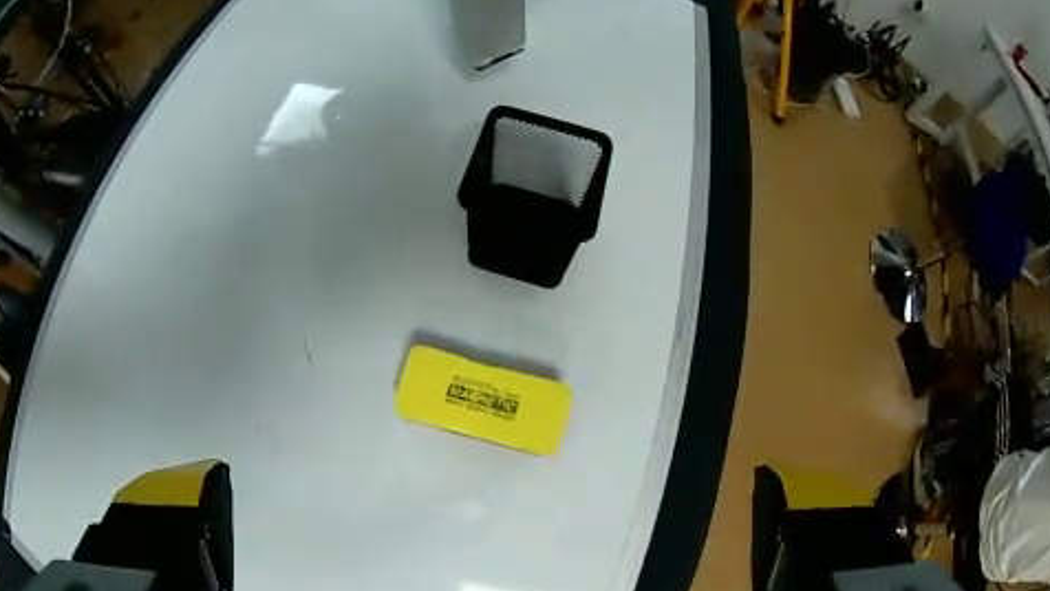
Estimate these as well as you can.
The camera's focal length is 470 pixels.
Looking through the camera, the yellow eraser at (468, 398) is about 287 mm away.
Along its longest axis, the yellow eraser at (468, 398) measures 110 mm.
The estimated width of the yellow eraser at (468, 398) is 45 mm.
